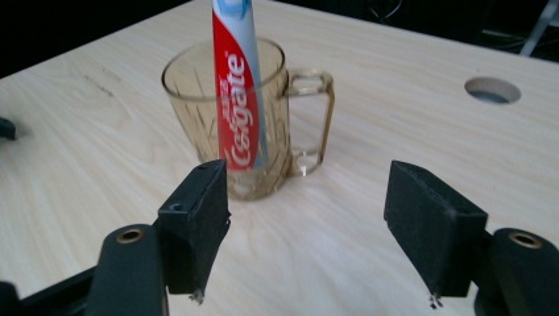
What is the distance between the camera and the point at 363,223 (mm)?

206

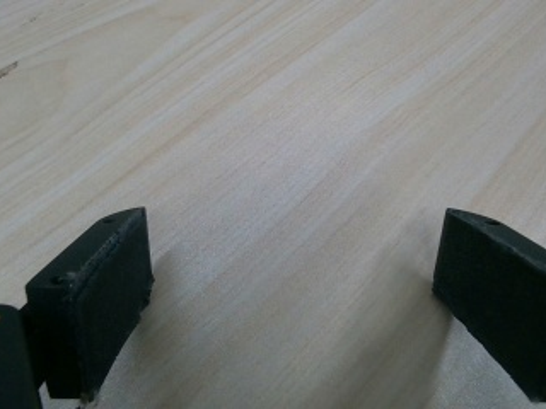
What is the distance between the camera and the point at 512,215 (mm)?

121

